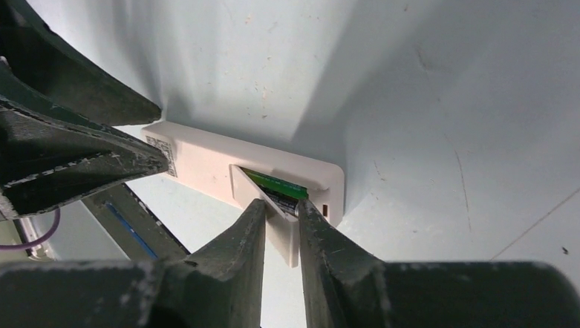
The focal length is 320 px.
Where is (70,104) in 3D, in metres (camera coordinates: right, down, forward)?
(-0.142, -0.039, 0.201)

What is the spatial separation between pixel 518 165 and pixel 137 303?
0.128m

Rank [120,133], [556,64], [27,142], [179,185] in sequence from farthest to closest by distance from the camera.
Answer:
[179,185] → [120,133] → [27,142] → [556,64]

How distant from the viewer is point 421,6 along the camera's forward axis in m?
0.113

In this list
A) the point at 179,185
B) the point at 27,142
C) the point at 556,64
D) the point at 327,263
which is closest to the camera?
the point at 327,263

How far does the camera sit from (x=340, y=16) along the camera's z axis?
13.1 centimetres

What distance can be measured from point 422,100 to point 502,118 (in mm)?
27

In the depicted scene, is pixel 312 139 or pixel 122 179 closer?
pixel 312 139

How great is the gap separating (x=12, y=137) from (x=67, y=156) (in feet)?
0.077

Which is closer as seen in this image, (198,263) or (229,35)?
(198,263)

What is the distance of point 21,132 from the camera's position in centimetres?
14.6

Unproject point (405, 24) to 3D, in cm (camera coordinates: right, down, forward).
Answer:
(4.3, -5.2, 11.8)

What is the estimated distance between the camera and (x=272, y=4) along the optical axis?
14.8 centimetres

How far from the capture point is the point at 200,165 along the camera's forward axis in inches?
7.59

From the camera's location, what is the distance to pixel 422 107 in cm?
12.6

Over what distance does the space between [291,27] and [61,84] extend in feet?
0.490

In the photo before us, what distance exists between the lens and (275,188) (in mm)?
160

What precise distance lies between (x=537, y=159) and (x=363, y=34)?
7.7 cm

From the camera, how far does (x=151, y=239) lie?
1.097ft

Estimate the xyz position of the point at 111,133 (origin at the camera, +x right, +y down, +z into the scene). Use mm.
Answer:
(-94, -16, 166)

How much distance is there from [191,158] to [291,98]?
76 millimetres

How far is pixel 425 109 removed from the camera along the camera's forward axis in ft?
0.411

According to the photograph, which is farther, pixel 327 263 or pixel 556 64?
pixel 556 64
